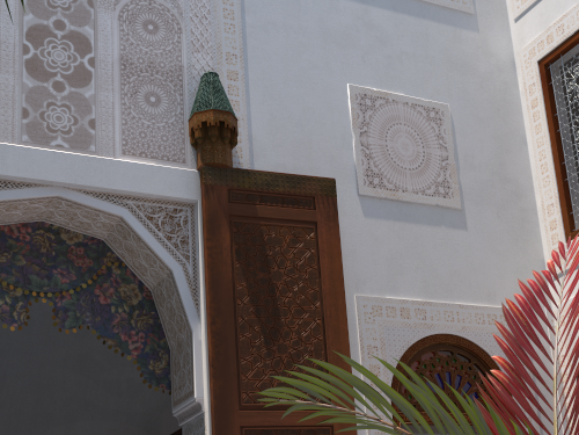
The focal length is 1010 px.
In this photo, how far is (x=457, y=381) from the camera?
4.38m

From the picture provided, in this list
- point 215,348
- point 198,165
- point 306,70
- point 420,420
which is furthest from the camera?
point 306,70

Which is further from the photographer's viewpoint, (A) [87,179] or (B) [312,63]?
(B) [312,63]

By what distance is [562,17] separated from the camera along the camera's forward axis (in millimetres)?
4936

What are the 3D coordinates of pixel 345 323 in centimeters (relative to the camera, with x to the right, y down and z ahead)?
(23, 43, 407)

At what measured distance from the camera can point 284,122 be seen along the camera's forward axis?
4.47m

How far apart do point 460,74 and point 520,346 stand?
74.4 inches

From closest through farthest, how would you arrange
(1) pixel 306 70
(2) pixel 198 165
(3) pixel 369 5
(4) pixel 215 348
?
(4) pixel 215 348
(2) pixel 198 165
(1) pixel 306 70
(3) pixel 369 5

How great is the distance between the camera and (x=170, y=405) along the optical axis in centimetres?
669

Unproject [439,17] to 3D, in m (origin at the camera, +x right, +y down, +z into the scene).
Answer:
(0.75, -0.99, 5.12)

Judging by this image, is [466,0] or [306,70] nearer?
[306,70]

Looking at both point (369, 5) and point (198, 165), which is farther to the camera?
point (369, 5)

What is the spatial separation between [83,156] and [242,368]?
1005mm

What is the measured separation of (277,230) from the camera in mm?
4124

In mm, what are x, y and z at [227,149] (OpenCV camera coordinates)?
(-245, -271, 4175)

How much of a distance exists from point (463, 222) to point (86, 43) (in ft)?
6.01

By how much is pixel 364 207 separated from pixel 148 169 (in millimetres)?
979

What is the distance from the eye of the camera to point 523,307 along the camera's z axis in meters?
3.66

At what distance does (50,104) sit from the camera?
401 centimetres

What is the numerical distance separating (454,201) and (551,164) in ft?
1.83

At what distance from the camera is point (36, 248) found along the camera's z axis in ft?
13.3

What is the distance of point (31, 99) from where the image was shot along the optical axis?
399cm

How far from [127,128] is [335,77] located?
3.46ft
